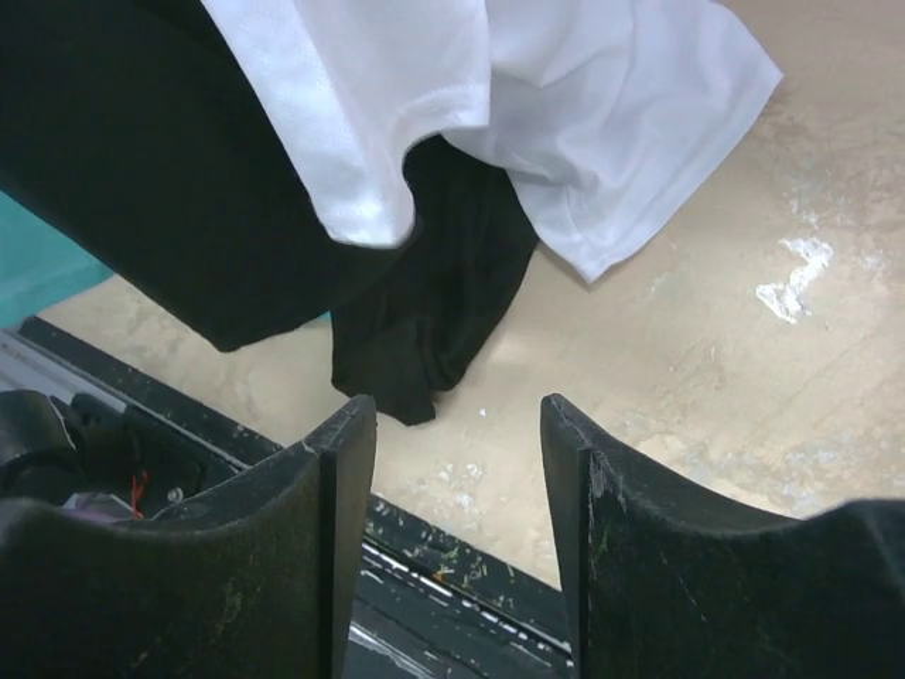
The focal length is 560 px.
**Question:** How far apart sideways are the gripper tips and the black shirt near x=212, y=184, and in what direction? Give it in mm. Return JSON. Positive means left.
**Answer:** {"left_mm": 122}

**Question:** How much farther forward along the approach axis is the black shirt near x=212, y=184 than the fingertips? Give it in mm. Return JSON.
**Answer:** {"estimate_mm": 152}

